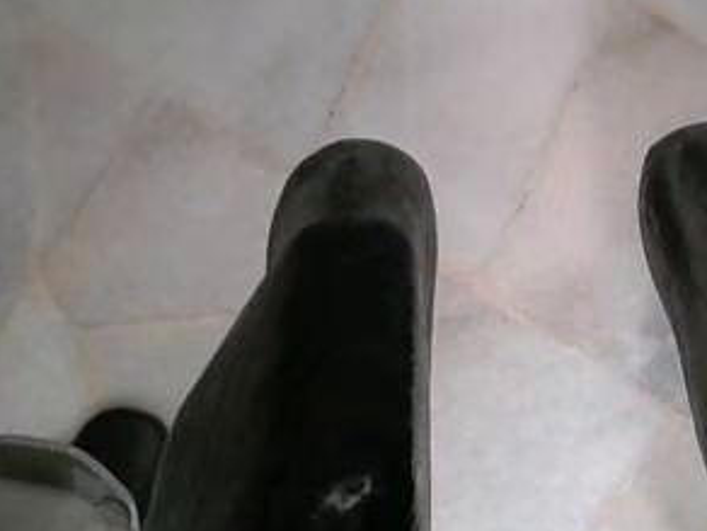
Is the separation between the spot at pixel (x=95, y=168) and the camera under 40 cm?
A. No
B. Yes
A

Given 90 cm, is the spot at pixel (x=117, y=122) nearer the camera than that?
A. Yes
B. No
A

Estimate depth: the spot at pixel (x=209, y=219).
A. 65.0 cm
B. 32.9 cm
C. 128.3 cm
D. 253.3 cm
A

Estimate the distance from the camera to the spot at pixel (x=315, y=66).
A. 46.1 cm
B. 66.6 cm
B

Say the depth of the spot at pixel (x=516, y=425).
A. 66.3 cm
B. 314.8 cm
C. 144.4 cm
D. 30.4 cm
A

Is the separation between the spot at pixel (x=76, y=105) and the camera under 100 cm?
A. Yes
B. No
A

Depth of the spot at pixel (x=507, y=330) from the viewer?
A. 66.7 cm
B. 44.0 cm
C. 101.1 cm
A

